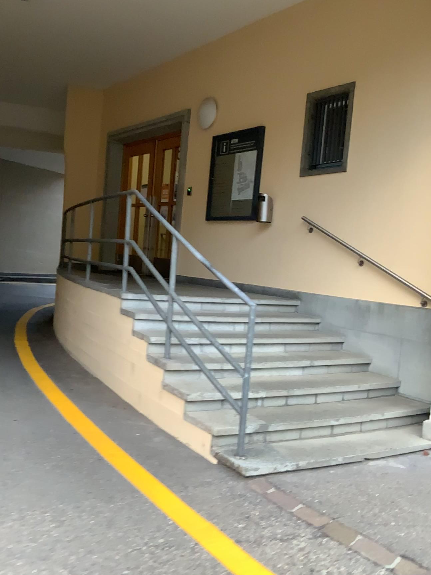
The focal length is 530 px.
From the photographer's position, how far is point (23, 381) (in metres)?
4.68

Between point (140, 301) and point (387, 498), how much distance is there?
2.66 metres

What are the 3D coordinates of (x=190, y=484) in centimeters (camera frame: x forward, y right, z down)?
(310, -15, 114)

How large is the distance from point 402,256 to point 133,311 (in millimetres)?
2445

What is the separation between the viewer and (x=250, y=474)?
3252 mm

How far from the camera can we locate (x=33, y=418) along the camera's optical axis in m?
3.86

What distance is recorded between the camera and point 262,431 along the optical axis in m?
3.71

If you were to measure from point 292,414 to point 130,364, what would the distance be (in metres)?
1.35

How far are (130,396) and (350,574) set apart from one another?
232cm

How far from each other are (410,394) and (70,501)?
3.15 metres

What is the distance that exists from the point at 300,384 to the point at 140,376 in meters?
1.34

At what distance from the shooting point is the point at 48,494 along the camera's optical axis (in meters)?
2.78

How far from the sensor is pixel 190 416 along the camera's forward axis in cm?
368

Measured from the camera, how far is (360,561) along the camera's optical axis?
250 cm

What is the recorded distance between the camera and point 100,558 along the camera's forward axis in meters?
2.30

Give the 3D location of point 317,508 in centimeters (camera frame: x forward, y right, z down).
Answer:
(293, 56, 122)

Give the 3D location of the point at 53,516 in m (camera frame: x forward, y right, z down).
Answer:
(2.57, -0.79, 1.11)

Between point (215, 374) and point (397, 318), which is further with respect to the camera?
point (397, 318)

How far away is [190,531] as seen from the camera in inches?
102
